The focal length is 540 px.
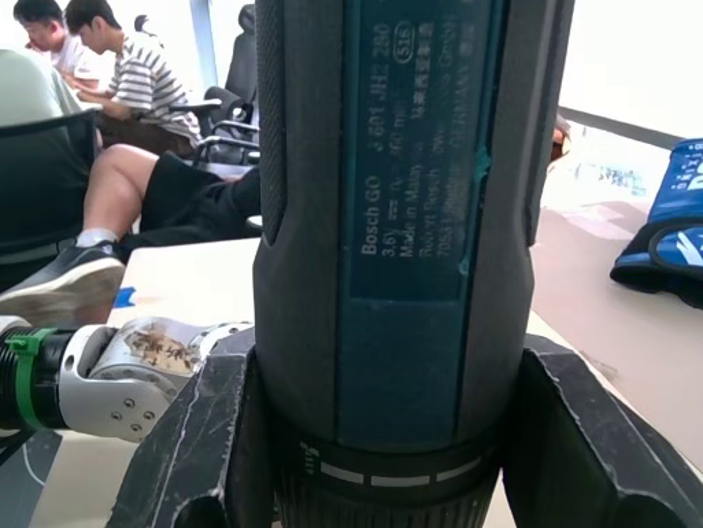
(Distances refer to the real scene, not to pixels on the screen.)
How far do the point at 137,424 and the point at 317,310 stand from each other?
0.240 m

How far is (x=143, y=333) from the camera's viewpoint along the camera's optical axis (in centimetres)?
28.1

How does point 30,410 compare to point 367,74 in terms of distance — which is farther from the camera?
point 30,410

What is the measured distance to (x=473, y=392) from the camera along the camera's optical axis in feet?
0.221

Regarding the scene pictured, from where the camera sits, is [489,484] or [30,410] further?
[30,410]

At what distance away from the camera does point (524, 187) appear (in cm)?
6.2

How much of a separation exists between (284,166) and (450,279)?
0.89 inches

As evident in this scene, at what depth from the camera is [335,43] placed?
0.186 feet

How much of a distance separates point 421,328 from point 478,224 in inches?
0.53

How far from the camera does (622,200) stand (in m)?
0.751

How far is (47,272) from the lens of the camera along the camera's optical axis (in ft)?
3.643

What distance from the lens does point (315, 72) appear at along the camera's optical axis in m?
0.058

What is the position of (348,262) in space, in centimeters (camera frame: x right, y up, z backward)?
(0.0, 0.0, -6.1)

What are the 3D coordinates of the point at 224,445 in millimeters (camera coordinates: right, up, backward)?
(-14, -20, -59)

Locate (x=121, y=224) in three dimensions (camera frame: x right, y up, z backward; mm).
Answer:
(-546, 94, -1287)

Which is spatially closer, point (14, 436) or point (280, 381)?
point (280, 381)

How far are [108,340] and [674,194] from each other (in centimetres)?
56.5

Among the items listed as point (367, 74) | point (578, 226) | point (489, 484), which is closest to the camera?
point (367, 74)

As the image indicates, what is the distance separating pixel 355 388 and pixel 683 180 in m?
0.639

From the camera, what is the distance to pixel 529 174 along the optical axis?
62mm

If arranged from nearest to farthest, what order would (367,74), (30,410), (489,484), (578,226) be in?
1. (367,74)
2. (489,484)
3. (30,410)
4. (578,226)

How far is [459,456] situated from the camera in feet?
0.232

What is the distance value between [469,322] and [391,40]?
32 mm
